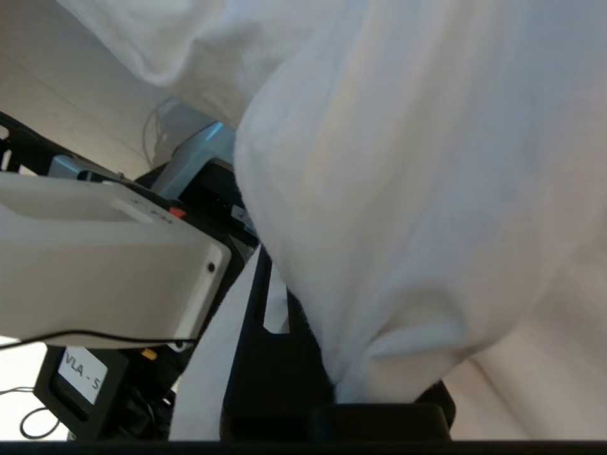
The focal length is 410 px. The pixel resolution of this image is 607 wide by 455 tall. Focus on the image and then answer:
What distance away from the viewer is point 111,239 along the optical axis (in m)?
0.35

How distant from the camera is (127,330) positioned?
396 millimetres

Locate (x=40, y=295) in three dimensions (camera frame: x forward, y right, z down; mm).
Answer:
(306, -204, 53)

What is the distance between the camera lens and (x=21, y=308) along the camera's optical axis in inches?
11.69

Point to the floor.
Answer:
(22, 76)

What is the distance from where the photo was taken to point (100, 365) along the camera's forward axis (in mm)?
518

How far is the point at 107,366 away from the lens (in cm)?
51.4

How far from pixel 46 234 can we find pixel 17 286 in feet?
0.14

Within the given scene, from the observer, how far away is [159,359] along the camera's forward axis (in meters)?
0.52

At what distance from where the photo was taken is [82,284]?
1.096 feet

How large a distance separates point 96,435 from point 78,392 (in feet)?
0.20

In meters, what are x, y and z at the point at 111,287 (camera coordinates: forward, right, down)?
(0.361, -0.174, 0.055)

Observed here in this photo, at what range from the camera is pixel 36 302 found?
0.30 metres
